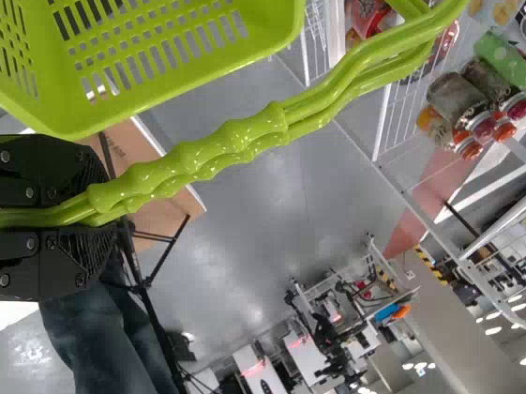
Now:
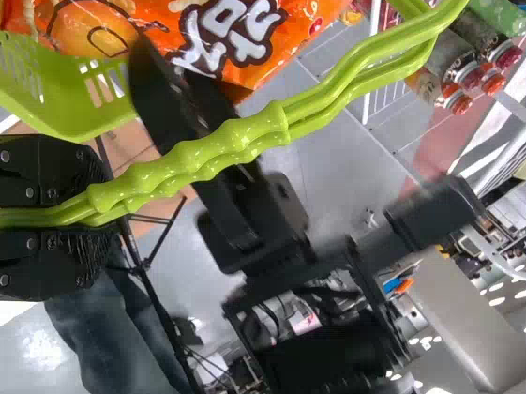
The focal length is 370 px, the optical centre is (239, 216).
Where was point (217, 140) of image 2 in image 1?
moved
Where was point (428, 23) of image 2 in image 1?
moved
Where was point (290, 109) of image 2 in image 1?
moved
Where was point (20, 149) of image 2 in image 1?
on the gripper
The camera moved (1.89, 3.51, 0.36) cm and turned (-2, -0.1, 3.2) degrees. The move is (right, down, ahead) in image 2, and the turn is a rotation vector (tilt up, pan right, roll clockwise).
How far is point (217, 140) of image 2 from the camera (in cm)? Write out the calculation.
Match in image 1: it moved, so can't triangulate
Estimated depth ≈ 15.5 cm
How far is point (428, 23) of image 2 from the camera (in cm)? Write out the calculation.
Match in image 1: it moved, so can't triangulate
Estimated depth ≈ 15.9 cm
